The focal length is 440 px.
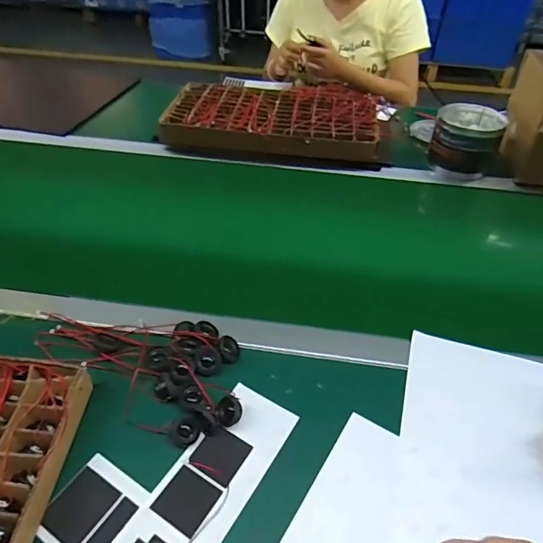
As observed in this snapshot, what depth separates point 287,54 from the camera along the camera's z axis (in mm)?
1127

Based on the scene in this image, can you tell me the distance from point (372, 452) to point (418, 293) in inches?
42.44

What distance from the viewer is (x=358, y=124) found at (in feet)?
2.990

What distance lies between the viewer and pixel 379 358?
21.86 inches

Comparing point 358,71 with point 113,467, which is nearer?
point 113,467

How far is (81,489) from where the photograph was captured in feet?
1.423

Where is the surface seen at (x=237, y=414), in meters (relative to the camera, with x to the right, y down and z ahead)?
(-0.036, 0.153, 0.475)

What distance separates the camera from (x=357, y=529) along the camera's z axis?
0.413 meters

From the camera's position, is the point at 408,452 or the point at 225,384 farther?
the point at 225,384

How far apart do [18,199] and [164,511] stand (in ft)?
3.513

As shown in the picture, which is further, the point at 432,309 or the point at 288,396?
the point at 432,309

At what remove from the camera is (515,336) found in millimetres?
1453

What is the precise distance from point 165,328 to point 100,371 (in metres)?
0.092

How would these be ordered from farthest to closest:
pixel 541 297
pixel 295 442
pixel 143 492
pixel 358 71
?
pixel 541 297, pixel 358 71, pixel 295 442, pixel 143 492

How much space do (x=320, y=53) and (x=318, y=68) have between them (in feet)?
0.119

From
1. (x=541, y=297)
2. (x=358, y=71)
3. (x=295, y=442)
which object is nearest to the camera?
(x=295, y=442)

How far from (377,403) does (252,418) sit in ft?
0.473

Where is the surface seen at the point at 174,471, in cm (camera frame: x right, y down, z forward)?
(-9.8, 20.1, 44.7)

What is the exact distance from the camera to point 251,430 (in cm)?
48.0

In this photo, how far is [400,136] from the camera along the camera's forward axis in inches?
39.40

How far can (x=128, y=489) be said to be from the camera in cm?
43.1

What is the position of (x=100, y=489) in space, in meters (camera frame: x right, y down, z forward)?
(-0.166, 0.212, 0.431)

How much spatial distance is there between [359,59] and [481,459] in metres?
1.112
